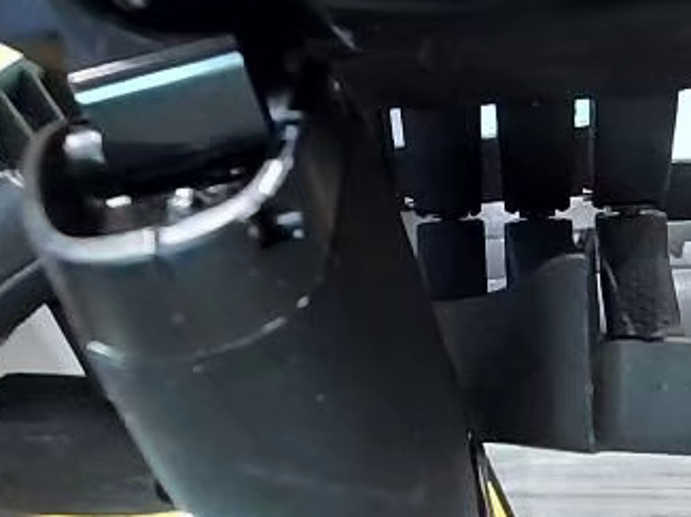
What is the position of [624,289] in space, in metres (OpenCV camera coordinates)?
(0.052, 0.006, 0.113)

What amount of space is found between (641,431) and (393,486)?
0.048 m

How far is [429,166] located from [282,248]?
0.083 metres

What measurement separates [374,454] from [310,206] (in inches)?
1.23

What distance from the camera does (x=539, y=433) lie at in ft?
0.334

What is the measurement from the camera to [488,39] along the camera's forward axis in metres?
0.061

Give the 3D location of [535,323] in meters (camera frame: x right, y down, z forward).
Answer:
(0.030, 0.010, 0.099)

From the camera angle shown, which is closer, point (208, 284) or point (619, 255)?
point (208, 284)

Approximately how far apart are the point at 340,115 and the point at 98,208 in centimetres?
2.6

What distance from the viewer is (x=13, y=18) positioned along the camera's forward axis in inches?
2.73

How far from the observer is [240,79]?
2.49 inches

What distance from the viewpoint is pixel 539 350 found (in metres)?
0.099

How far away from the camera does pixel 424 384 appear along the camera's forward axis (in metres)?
0.080

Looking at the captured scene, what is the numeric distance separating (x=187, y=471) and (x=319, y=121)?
0.138 feet

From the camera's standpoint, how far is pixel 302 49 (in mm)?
67

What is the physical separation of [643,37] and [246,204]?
0.041m

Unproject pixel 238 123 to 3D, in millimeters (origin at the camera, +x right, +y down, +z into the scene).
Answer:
(-10, -13, 66)

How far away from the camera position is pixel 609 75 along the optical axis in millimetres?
70

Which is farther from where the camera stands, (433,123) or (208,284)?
(433,123)

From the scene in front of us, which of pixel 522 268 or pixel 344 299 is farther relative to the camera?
pixel 522 268

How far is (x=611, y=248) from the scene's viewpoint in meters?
0.119
